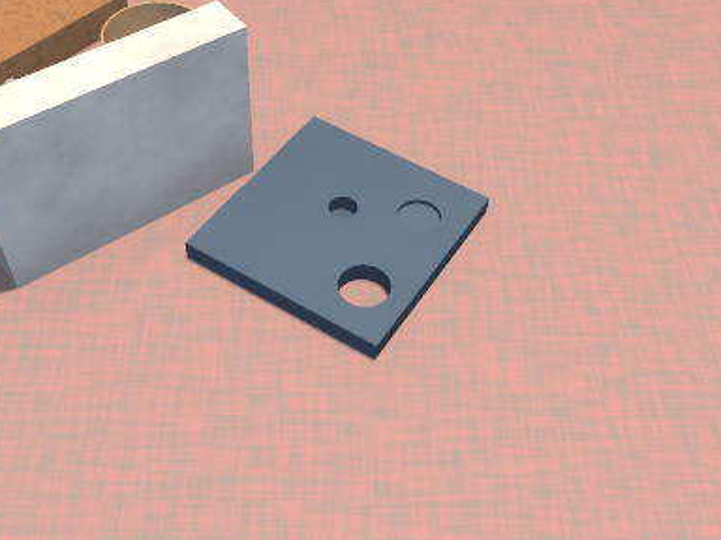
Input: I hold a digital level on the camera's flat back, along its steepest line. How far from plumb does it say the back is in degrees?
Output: roughly 50°
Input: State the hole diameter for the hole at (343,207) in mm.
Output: roughly 16 millimetres
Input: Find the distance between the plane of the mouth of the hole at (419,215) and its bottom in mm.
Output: roughly 3 millimetres
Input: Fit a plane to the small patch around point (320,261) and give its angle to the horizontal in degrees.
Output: roughly 0°
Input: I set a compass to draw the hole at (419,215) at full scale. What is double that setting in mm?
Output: roughly 24 millimetres
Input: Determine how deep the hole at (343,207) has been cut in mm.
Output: roughly 10 millimetres
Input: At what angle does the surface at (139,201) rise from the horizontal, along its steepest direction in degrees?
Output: roughly 90°
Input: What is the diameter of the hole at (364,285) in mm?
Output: roughly 28 millimetres
